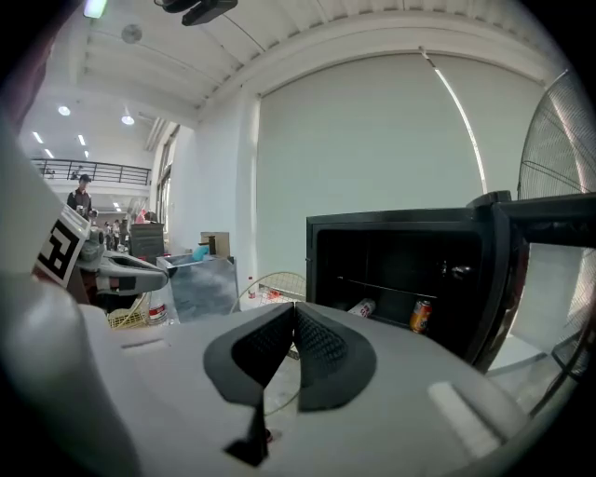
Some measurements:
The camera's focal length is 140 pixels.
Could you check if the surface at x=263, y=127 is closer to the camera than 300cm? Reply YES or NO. YES
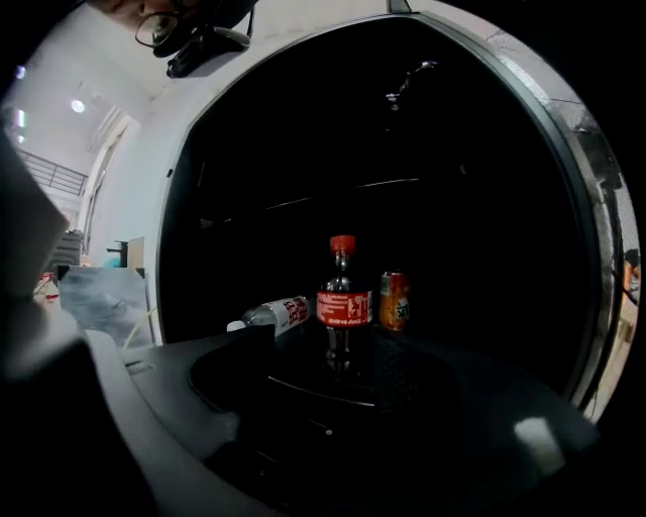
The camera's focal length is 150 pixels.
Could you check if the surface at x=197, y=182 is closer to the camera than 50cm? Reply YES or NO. YES
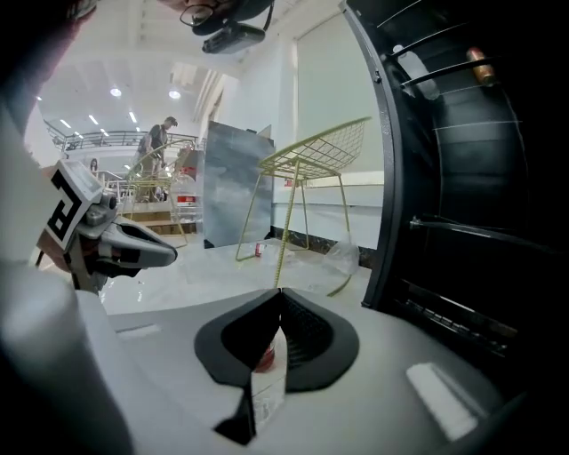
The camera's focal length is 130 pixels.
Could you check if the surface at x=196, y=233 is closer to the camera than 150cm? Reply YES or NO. YES
